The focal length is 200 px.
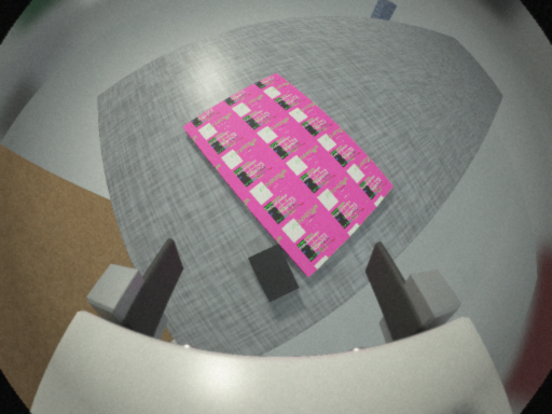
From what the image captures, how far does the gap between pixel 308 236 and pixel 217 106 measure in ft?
0.694

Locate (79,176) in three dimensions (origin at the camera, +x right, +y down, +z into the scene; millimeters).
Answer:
(-1679, -262, 1087)

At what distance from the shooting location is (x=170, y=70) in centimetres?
27.0

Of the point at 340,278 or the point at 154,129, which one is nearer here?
the point at 340,278

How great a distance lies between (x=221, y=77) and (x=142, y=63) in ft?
7.210

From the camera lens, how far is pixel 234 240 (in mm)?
219

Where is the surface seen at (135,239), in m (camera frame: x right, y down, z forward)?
(-0.179, 0.042, 0.206)

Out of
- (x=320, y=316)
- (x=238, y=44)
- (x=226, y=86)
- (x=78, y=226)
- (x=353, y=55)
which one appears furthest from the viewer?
(x=78, y=226)

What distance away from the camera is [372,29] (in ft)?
1.226

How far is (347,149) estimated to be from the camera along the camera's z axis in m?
0.246

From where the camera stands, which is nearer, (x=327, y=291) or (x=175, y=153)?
(x=327, y=291)

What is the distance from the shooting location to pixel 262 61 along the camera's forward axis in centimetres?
28.6

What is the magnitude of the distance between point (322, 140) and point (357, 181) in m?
0.069

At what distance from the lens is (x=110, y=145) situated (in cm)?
23.0

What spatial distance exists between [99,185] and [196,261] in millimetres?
1554

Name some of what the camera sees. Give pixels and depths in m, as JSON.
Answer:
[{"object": "block", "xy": [273, 273], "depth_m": 0.196}, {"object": "book", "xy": [290, 168], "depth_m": 0.232}]

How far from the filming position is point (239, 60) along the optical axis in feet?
0.929

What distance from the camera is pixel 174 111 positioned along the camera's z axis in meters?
0.250
